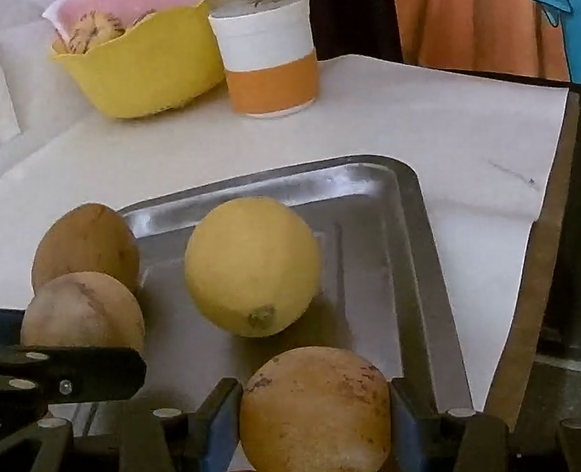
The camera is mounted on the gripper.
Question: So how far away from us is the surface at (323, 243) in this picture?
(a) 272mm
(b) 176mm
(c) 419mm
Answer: (a) 272mm

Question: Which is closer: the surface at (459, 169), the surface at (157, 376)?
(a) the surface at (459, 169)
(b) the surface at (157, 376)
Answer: (b) the surface at (157, 376)

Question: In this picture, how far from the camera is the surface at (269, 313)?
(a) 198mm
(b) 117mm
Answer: (a) 198mm

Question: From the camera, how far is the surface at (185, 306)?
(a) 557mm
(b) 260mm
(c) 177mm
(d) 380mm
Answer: (b) 260mm

